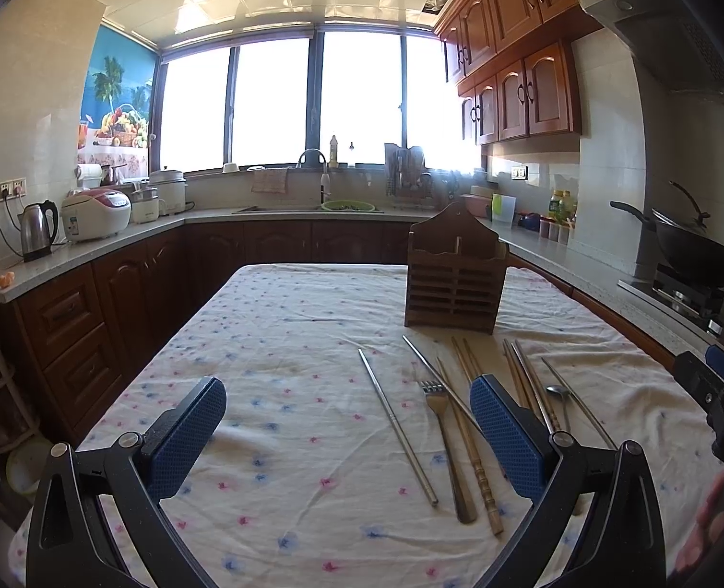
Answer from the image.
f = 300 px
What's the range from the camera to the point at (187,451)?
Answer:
That's 7 cm.
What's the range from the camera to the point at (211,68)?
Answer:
That's 161 cm.
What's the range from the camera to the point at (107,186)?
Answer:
That's 119 cm.
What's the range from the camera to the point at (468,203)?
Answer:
That's 177 cm.
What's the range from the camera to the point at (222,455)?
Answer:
That's 20 cm.
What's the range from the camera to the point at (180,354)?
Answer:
That's 32 cm.
